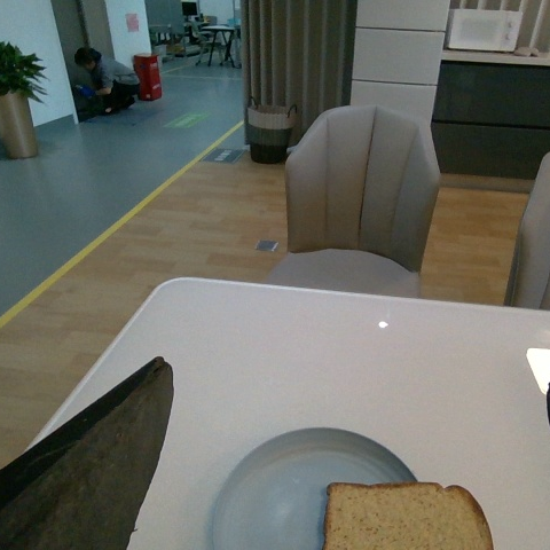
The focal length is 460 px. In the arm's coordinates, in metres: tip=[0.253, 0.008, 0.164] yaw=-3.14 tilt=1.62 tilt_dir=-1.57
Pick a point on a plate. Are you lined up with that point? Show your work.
Plate: at (283, 488)
Going straight down, the gripper lands: below the picture
Offset right in the picture ≈ -0.032 m
Offset up in the picture ≈ 0.232 m
Picture right, in the arm's axes = (cos(yaw), sin(yaw)) = (cos(-3.14), sin(-3.14)) = (-1.000, -0.002)
Picture up, in the arm's axes = (-sin(yaw), cos(yaw)) = (0.002, -1.000)
Move = offset right · picture right + offset up · picture up = -0.032 · (-1.000, -0.002) + 0.232 · (0.002, -1.000) = (0.032, -0.232) m
New position = tip + move = (0.253, 0.008) + (0.032, -0.232) = (0.285, -0.224) m
Distance to move = √(0.032² + (-0.232)²) = 0.234 m
Lined up (within 0.02 m)? 0.234 ≥ 0.02, so no
